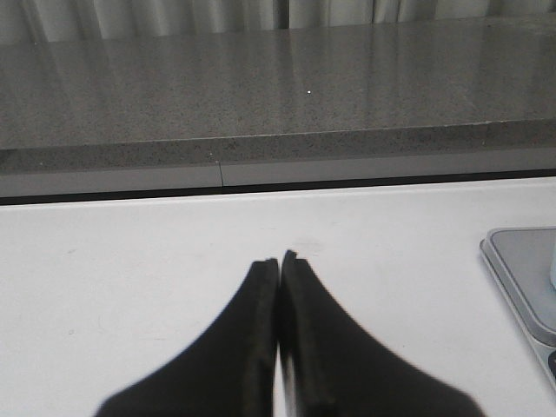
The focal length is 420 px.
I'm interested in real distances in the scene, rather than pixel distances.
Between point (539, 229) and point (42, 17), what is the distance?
3.844 feet

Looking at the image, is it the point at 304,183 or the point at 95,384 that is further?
the point at 304,183

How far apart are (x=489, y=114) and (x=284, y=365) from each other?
589mm

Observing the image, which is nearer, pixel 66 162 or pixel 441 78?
pixel 66 162

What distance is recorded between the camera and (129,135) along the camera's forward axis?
60.7cm

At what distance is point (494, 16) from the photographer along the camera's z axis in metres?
1.110

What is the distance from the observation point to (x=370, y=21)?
43.82 inches

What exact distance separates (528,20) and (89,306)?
1.129 metres

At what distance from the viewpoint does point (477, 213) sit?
22.20 inches

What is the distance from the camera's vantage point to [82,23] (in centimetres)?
112.2

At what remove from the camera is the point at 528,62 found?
2.524 ft

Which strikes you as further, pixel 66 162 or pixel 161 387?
pixel 66 162

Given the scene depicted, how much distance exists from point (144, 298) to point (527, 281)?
1.289 ft

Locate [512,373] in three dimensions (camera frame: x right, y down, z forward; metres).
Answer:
(0.203, 0.160, 0.372)

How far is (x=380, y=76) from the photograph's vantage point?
2.468 feet

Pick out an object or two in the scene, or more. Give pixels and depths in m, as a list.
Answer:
- scale [517, 269]: 0.428 m

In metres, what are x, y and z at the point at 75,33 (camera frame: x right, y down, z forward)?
(-0.538, -0.412, 1.135)

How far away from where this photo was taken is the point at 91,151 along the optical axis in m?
0.598
